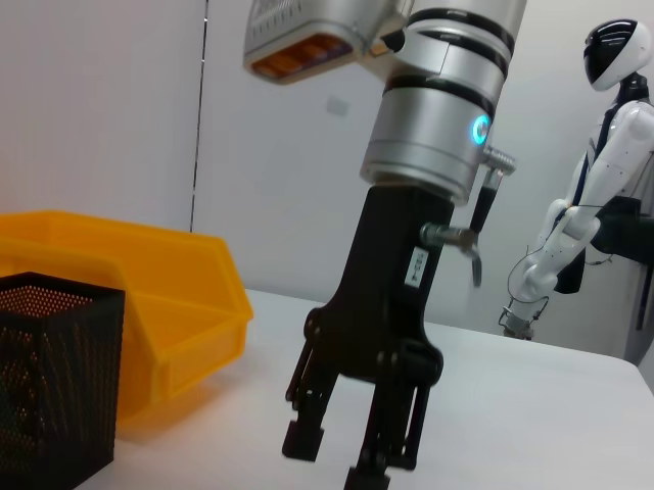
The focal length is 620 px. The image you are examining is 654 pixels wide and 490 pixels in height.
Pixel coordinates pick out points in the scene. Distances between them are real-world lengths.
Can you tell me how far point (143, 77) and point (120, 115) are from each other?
66mm

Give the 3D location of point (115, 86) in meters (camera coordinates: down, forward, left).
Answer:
(-0.184, 0.711, 0.231)

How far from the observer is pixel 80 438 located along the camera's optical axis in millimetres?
354

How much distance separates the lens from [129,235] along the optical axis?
1.817 ft

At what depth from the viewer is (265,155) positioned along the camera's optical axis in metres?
0.87

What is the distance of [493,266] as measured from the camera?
2.47 metres

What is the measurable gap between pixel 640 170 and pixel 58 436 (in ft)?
5.77

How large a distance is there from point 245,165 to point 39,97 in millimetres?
320

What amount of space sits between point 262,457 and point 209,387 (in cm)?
12.0

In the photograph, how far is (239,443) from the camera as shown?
0.43 m

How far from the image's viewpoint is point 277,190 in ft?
2.85

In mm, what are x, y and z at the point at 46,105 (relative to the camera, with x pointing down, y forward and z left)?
(-139, 612, 266)

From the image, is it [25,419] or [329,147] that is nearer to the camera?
[25,419]

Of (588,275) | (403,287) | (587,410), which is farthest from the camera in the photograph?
(588,275)

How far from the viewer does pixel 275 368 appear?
22.95 inches

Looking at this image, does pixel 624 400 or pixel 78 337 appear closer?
pixel 78 337

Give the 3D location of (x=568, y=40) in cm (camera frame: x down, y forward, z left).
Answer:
(-75.4, 228.0, -90.0)

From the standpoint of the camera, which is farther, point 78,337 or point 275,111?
point 275,111

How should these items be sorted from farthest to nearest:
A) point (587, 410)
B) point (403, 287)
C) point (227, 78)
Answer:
point (227, 78)
point (587, 410)
point (403, 287)

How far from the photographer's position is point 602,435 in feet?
1.68

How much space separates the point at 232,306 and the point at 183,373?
10.1 cm

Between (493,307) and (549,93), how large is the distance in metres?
0.84

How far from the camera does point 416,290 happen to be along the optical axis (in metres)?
0.31
